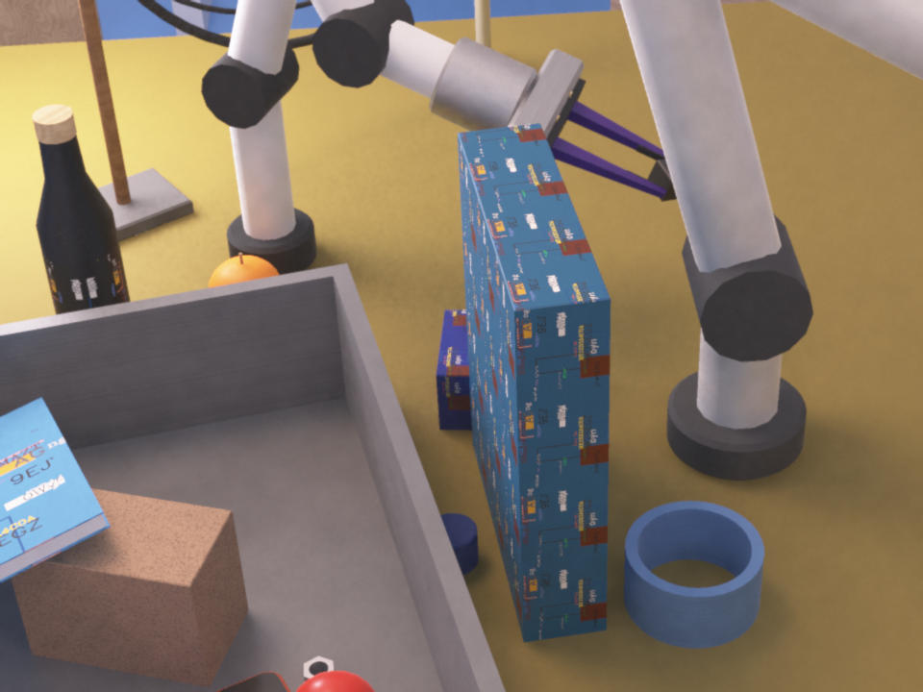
[INFO] camera range gap the spot at pixel (x=738, y=59) over the bottle near (x=75, y=222) (metres): 0.48
[INFO] camera depth of the box near (x=537, y=379) (metres): 1.01
[INFO] foreground pick, the spot at pixel (x=266, y=670) vs the spot at pixel (x=841, y=125): spot at pixel (x=266, y=670)
[INFO] camera range to the spot at pixel (x=173, y=563) (metres): 1.08
[INFO] the spot at pixel (x=260, y=145) depth value (metres): 1.43
